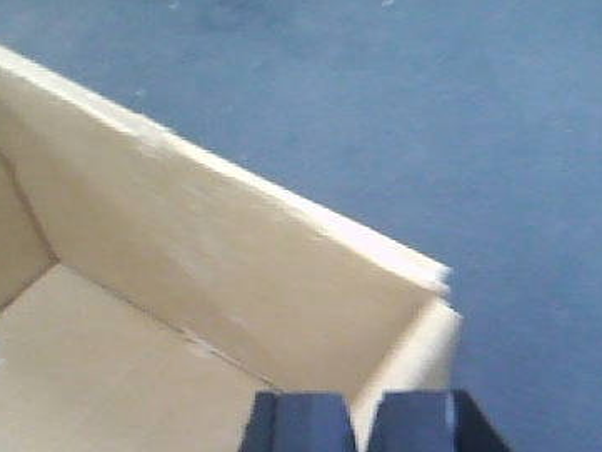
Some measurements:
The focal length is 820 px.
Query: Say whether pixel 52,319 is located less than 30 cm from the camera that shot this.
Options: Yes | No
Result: No
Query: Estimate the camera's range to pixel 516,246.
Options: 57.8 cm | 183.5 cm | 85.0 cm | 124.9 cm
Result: 57.8 cm
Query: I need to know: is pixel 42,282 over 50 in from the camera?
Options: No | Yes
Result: No
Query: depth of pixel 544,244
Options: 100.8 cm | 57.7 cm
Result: 57.7 cm
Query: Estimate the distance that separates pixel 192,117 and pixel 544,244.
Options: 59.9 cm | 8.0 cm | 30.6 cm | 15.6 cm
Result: 30.6 cm
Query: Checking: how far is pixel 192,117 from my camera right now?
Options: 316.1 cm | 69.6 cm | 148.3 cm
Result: 69.6 cm
